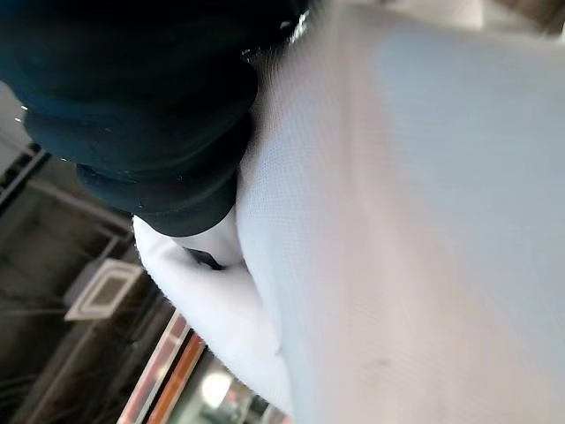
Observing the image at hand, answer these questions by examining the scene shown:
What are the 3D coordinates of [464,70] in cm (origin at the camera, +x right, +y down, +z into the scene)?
(4.9, -3.8, 6.9)

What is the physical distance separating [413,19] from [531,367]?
0.092m

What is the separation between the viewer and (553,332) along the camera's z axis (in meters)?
0.070

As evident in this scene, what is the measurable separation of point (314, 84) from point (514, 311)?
0.258ft

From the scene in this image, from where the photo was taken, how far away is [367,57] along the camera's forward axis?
66mm

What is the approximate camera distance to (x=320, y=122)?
2.68 inches

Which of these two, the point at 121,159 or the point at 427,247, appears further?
the point at 427,247

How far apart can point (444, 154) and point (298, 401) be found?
8.0cm

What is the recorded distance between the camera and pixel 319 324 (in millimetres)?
77

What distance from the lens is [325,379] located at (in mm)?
76

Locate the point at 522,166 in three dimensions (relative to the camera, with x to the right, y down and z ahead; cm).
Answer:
(6.5, -1.5, 7.1)

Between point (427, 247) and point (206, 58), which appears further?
point (427, 247)

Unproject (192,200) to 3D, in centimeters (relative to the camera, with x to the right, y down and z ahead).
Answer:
(-1.8, -0.6, 6.3)

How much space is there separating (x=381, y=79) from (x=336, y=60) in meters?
0.012

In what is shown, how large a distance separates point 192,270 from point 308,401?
51 mm

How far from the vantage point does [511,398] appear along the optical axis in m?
0.069

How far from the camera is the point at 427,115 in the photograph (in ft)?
0.232

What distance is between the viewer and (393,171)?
72 mm

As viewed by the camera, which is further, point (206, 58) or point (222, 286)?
point (222, 286)

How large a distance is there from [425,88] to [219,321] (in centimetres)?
8.5

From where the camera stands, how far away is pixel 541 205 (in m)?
0.072
